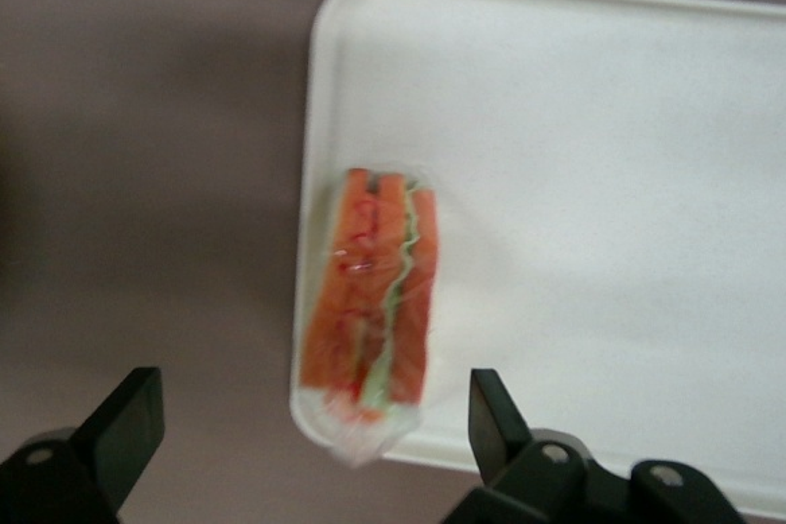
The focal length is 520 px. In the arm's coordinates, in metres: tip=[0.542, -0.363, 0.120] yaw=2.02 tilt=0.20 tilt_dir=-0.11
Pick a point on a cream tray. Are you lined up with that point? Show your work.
Cream tray: at (596, 216)
Going straight down, the gripper lands at: (337, 313)
Gap right in the image ≈ 0.119 m
Gap up in the image ≈ 0.014 m
Image right, in the arm's axes = (cos(yaw), sin(yaw)) = (cos(2.02), sin(2.02)) = (-0.434, 0.901)
Image up, in the arm's axes = (-sin(yaw), cos(yaw)) = (-0.901, -0.434)
Move = gap right * image right + gap up * image up = 0.119 * (-0.434, 0.901) + 0.014 * (-0.901, -0.434) = (-0.064, 0.101) m
Target = tip + move = (0.542, -0.363) + (-0.064, 0.101) = (0.478, -0.262) m
Length of the move = sqrt((-0.064)^2 + 0.101^2) = 0.120 m
Lined up (within 0.02 m)? 0.120 >= 0.02, so no
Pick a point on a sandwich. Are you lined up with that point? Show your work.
Sandwich: at (374, 302)
Going straight down, the gripper lands at: (337, 313)
Gap right in the image ≈ 0.014 m
Gap up in the image ≈ 0.002 m
Image right, in the arm's axes = (cos(yaw), sin(yaw)) = (cos(2.02), sin(2.02)) = (-0.434, 0.901)
Image up, in the arm's axes = (-sin(yaw), cos(yaw)) = (-0.901, -0.434)
Move = gap right * image right + gap up * image up = 0.014 * (-0.434, 0.901) + 0.002 * (-0.901, -0.434) = (-0.008, 0.012) m
Target = tip + move = (0.542, -0.363) + (-0.008, 0.012) = (0.534, -0.351) m
Length of the move = sqrt((-0.008)^2 + 0.012^2) = 0.014 m
Lined up (within 0.02 m)? 0.014 < 0.02, so yes
